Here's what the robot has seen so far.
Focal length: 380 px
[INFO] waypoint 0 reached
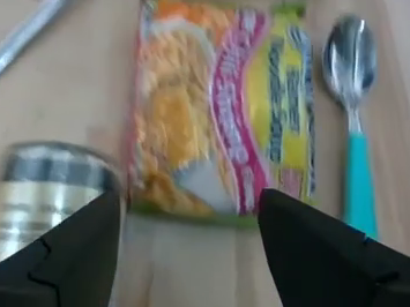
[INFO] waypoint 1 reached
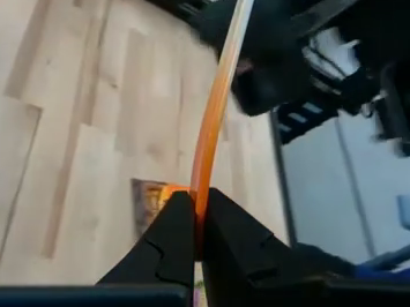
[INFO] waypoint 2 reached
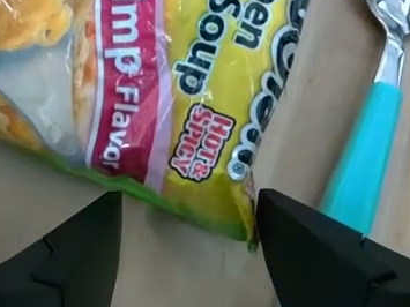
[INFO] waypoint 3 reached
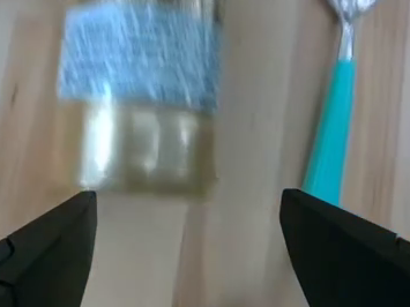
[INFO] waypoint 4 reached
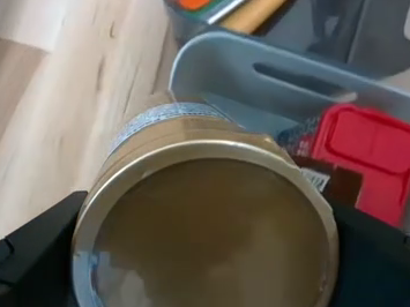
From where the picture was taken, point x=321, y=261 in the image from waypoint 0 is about 7.7 centimetres away.
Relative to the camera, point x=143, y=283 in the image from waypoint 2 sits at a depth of 11.4 centimetres.
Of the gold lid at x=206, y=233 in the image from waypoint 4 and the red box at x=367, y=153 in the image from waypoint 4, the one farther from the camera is the red box.
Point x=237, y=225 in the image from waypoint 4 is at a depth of 8.4 centimetres.
